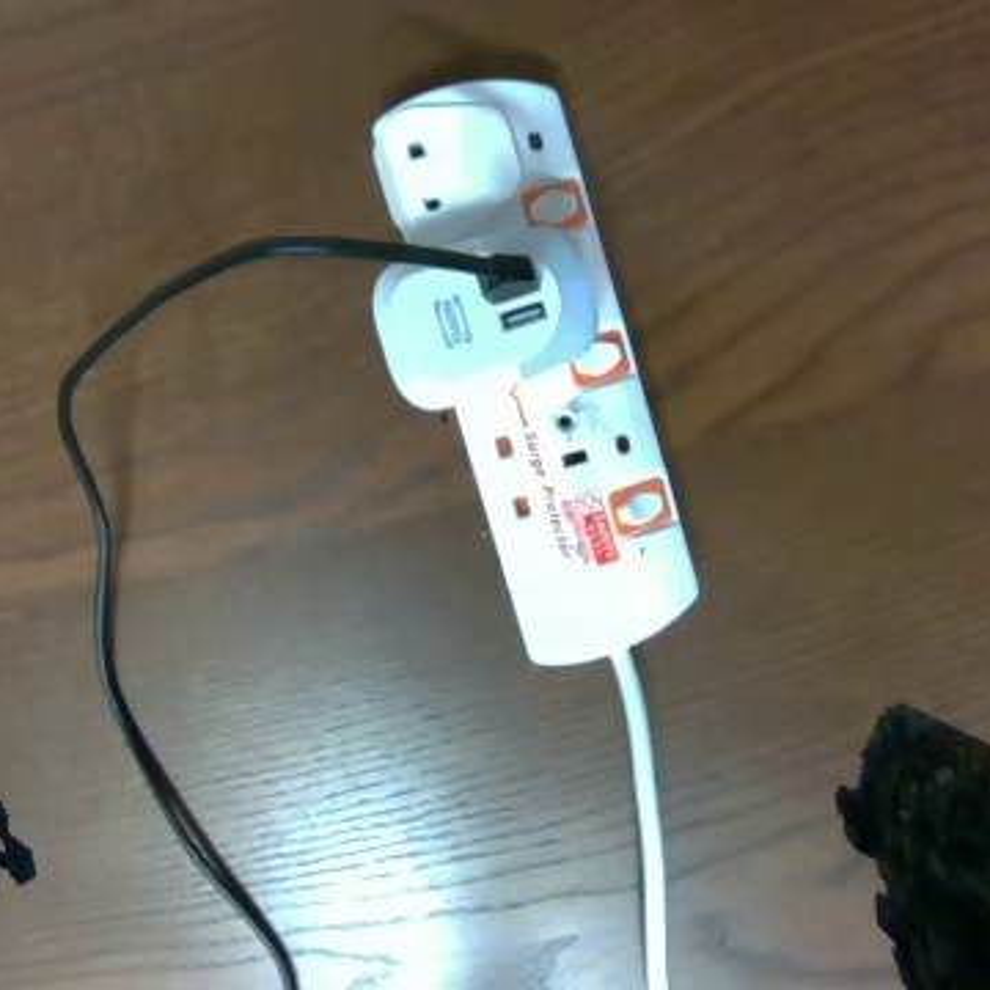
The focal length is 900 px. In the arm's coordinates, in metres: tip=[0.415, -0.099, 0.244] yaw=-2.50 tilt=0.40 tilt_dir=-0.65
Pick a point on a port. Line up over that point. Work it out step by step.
Port: pixel (523, 314)
Where the gripper would land: (456, 551)
Error right in the picture: about 0.022 m
Error up in the picture: about 0.081 m
Picture right, in the arm's axes = (cos(yaw), sin(yaw)) = (cos(-2.50), sin(-2.50)) = (-0.801, -0.598)
Picture up, in the arm's axes = (-sin(yaw), cos(yaw)) = (0.598, -0.801)
Move = error right * picture right + error up * picture up = 0.022 * (-0.801, -0.598) + 0.081 * (0.598, -0.801) = (0.031, -0.078) m
Goal = tip + move = (0.415, -0.099) + (0.031, -0.078) = (0.446, -0.177) m
Length of the move = sqrt(0.031^2 + (-0.078)^2) = 0.084 m
Lined up before moving (within 0.02 m)? 0.084 >= 0.02, so no
